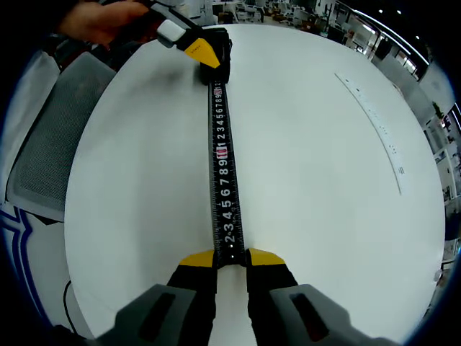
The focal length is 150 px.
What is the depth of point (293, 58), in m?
0.249
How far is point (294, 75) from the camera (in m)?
0.218
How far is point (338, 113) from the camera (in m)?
0.186
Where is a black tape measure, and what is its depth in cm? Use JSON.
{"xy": [227, 232], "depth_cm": 11.6}
